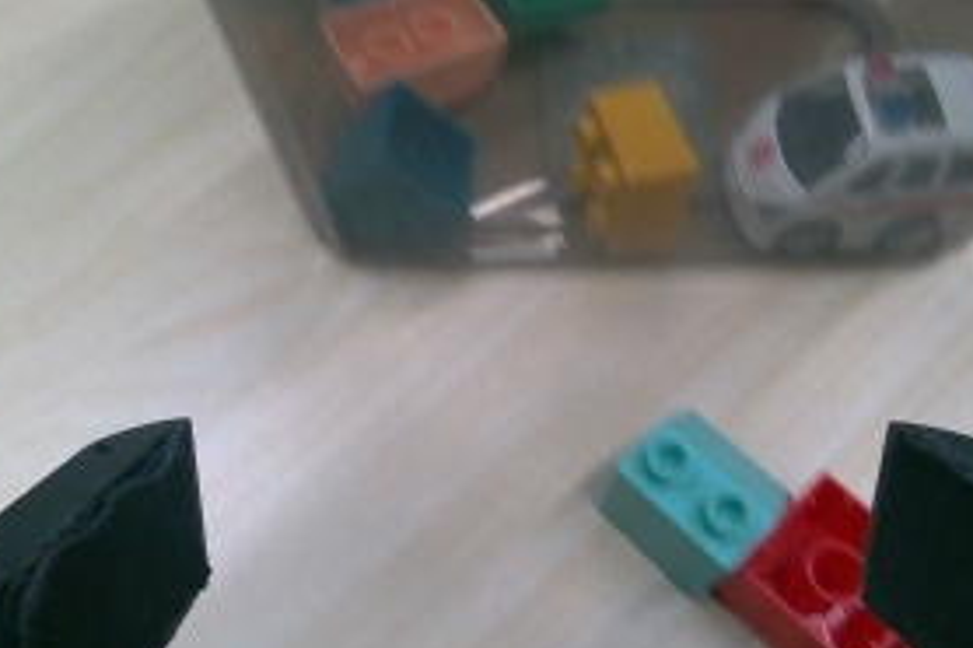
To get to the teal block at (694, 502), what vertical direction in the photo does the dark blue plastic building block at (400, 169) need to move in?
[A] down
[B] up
A
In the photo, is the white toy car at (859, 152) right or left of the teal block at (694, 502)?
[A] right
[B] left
A
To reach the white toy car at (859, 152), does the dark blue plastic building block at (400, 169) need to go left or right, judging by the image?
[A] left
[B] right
B
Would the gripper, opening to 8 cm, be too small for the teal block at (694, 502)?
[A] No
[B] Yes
A
